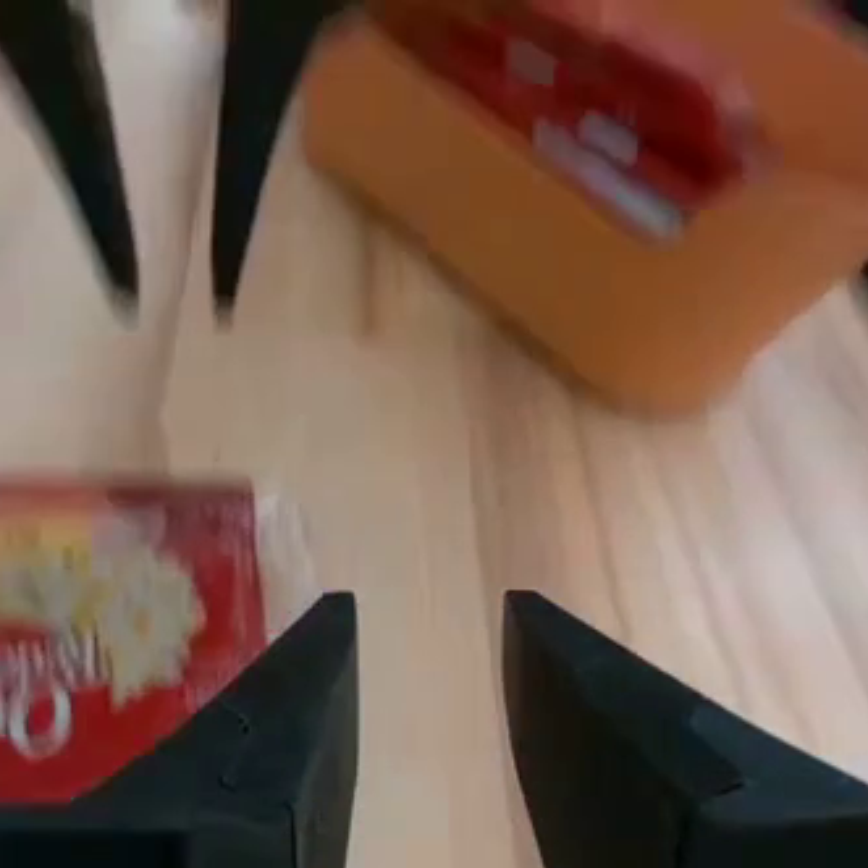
How far left/right must the TCP travel to sit in line with the orange basket at pixel (x=628, y=250) (m)? Digits only. Use signs: + is right.
Answer: 0.085
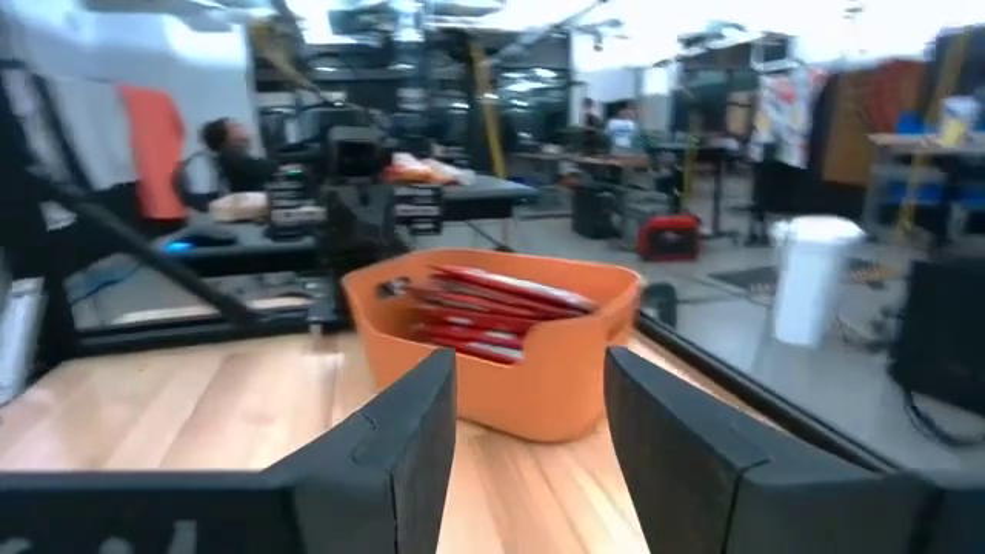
How far left/right must the TCP travel to sit in line with the filled bin at pixel (x=601, y=285) (m)? Digits only. Positive means right.
Answer: 0.101
